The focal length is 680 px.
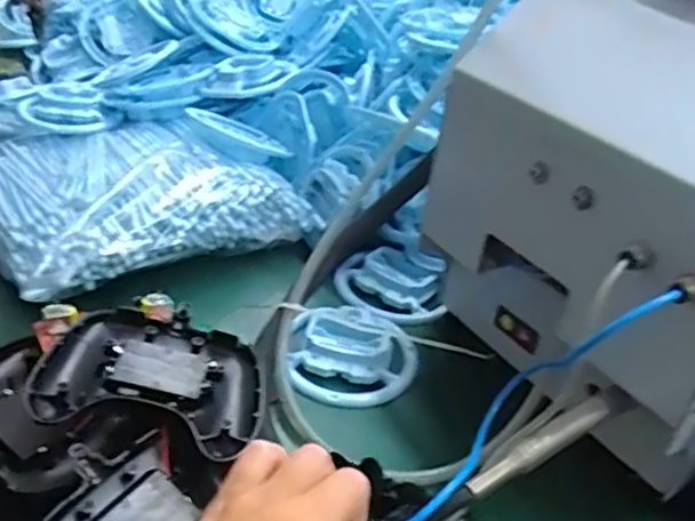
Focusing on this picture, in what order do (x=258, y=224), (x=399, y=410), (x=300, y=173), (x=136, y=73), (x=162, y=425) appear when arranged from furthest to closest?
(x=136, y=73)
(x=300, y=173)
(x=258, y=224)
(x=399, y=410)
(x=162, y=425)

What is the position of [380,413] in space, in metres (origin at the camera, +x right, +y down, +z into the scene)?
(0.022, 0.104, 0.468)

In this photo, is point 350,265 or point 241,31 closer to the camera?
point 350,265

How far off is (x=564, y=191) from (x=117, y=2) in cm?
70.6

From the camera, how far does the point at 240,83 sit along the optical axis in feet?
2.36

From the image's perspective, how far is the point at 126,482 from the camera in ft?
1.20

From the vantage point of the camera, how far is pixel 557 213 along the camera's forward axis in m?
0.39

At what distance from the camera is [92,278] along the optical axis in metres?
0.51

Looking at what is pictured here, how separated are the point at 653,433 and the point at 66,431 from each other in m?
0.34

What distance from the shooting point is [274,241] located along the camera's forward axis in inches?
23.89

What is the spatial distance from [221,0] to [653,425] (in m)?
0.71

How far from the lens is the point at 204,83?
0.73m

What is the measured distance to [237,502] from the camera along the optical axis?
296mm

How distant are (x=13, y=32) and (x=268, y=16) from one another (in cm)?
37.0

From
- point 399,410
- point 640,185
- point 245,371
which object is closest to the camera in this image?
point 640,185

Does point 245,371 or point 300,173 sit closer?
point 245,371

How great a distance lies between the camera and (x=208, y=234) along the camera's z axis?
55.6 cm

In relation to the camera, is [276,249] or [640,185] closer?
[640,185]

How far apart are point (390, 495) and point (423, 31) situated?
1.532 feet

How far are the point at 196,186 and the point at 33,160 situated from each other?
213mm

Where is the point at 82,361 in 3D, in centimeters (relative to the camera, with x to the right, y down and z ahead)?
(-15.2, 5.8, 39.4)

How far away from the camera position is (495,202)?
1.373 ft

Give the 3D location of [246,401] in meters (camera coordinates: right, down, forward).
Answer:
(-0.060, 0.083, 0.405)
